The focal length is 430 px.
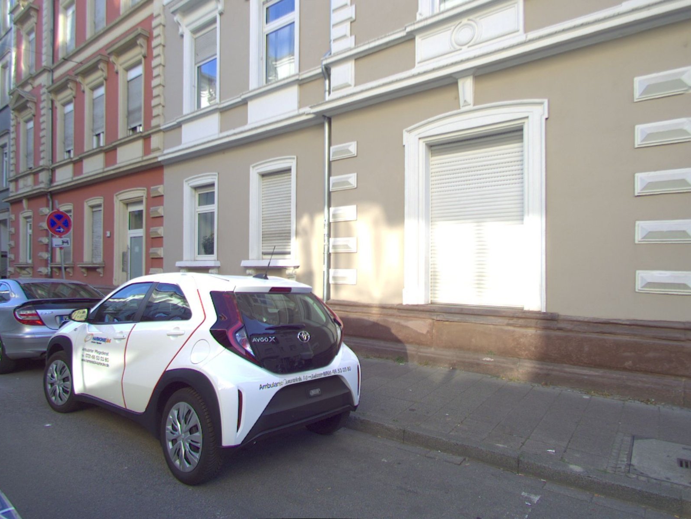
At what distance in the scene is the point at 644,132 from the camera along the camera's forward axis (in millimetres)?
5107

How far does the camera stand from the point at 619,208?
208 inches

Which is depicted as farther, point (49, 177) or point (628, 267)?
point (49, 177)

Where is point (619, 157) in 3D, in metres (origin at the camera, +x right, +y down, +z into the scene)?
(3.18, -1.16, 5.29)

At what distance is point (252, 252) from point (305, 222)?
1.56m

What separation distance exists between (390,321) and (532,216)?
8.09 ft

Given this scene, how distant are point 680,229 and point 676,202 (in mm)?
293

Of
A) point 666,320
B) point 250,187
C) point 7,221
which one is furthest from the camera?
point 7,221

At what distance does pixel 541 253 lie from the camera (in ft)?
18.8

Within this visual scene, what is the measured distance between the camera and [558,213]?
563cm

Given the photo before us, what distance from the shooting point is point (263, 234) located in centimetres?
906

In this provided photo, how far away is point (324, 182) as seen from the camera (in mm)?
7998

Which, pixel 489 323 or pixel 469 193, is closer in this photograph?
pixel 489 323

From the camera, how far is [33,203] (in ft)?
51.5

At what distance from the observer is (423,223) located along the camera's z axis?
6.67m

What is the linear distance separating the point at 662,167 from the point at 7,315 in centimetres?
863

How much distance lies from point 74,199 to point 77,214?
64cm

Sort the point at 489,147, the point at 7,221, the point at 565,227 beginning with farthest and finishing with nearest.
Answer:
the point at 7,221
the point at 489,147
the point at 565,227

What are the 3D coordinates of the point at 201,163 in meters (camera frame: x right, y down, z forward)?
(-3.48, -2.23, 10.10)

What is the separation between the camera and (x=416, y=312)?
661 centimetres

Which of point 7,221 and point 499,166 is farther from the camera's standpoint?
point 7,221

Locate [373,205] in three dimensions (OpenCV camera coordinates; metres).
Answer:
(0.46, -0.86, 7.15)

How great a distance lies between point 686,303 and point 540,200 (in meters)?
1.85
